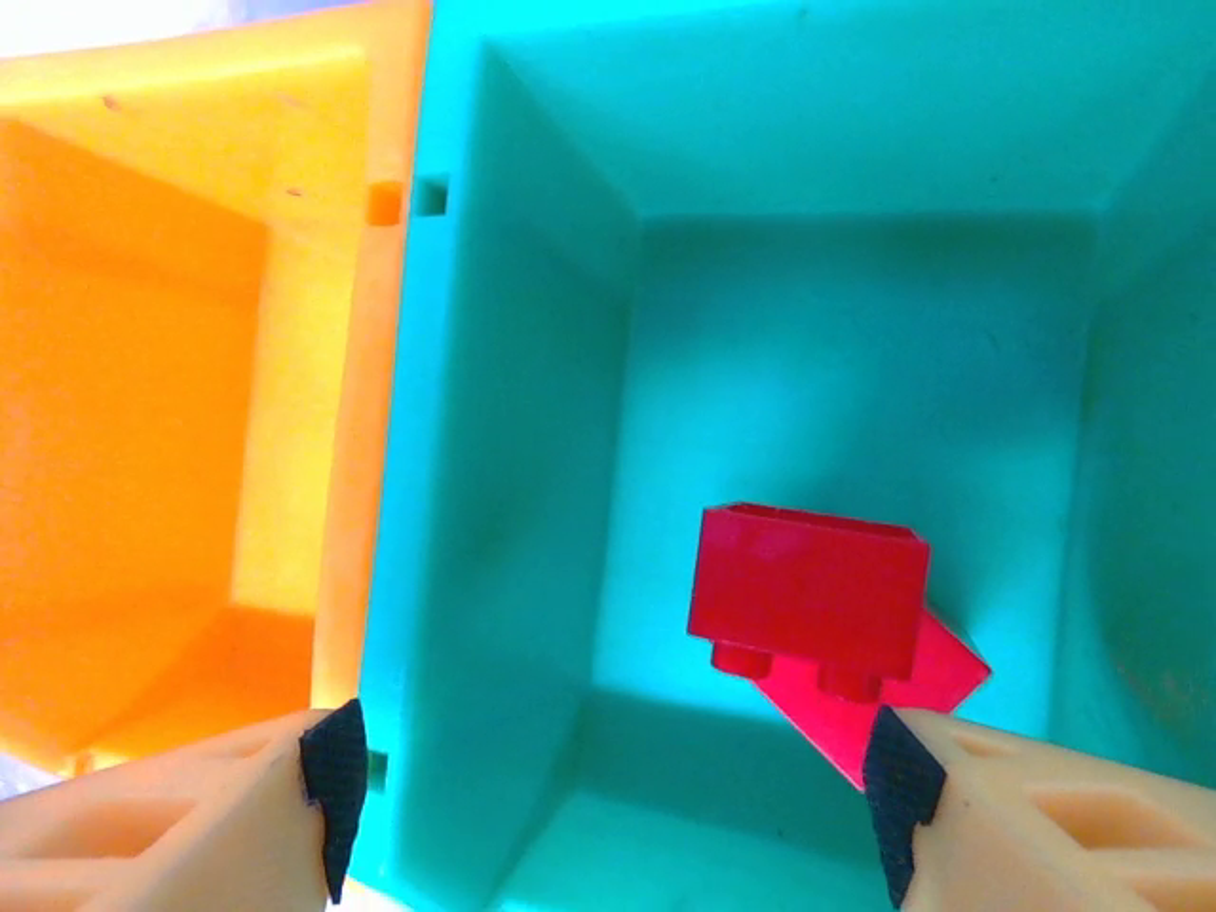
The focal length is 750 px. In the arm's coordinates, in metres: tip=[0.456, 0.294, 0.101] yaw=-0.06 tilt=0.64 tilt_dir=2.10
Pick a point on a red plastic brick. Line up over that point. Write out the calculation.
Red plastic brick: at (808, 589)
Where the gripper would land: (750, 642)
Offset right in the picture ≈ 0.020 m
Offset up in the picture ≈ 0.017 m
Picture right, in the arm's axes = (cos(yaw), sin(yaw)) = (cos(-0.06), sin(-0.06)) = (0.998, -0.060)
Picture up, in the arm's axes = (-sin(yaw), cos(yaw)) = (0.060, 0.998)
Move = offset right × picture right + offset up × picture up = 0.020 × (0.998, -0.060) + 0.017 × (0.060, 0.998) = (0.021, 0.016) m
Goal = tip + move = (0.456, 0.294) + (0.021, 0.016) = (0.477, 0.310) m
Length of the move = √(0.021² + 0.016²) = 0.026 m
Already lined up (within 0.02 m)? 0.026 ≥ 0.02, so no
